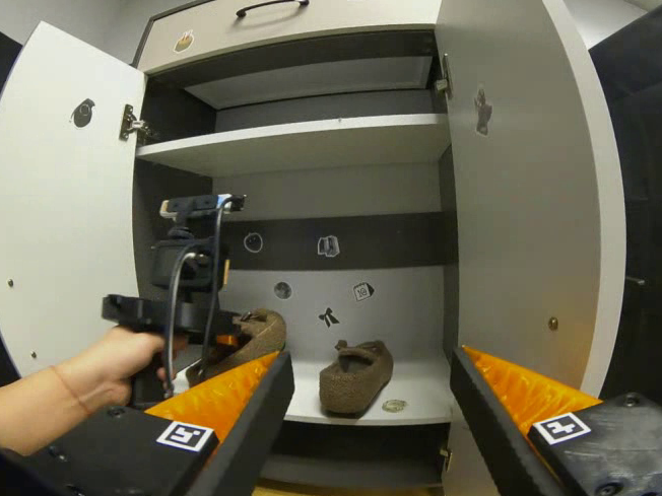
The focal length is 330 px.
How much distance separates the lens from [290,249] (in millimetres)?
683

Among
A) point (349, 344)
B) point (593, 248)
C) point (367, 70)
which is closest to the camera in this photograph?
point (593, 248)

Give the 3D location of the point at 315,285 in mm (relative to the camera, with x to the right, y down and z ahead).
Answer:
(-34, 90, 679)

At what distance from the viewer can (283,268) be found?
689 millimetres

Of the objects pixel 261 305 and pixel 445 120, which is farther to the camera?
pixel 261 305

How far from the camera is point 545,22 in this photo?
9.5 cm

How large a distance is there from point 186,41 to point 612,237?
595 mm

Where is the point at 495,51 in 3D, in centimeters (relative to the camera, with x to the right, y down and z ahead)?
(11.3, -15.4, 16.5)

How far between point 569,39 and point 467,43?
166 millimetres

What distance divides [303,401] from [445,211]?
17.82 inches

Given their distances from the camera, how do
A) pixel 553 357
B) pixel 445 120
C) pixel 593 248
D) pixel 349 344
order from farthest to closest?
pixel 349 344 > pixel 445 120 > pixel 553 357 > pixel 593 248

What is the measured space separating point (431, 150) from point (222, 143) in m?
0.335

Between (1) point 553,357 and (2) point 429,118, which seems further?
(2) point 429,118

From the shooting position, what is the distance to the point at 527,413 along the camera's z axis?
0.264 ft

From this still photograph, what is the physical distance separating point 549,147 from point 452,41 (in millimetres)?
237

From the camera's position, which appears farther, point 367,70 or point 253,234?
point 253,234

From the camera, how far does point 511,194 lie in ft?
0.632

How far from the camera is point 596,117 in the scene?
9.0 centimetres

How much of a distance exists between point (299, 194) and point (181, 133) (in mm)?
286

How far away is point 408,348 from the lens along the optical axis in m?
0.653

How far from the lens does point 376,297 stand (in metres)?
0.658

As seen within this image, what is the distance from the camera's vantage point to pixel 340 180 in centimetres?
65.4

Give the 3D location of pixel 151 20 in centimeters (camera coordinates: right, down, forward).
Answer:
(-36.2, -46.2, 39.7)
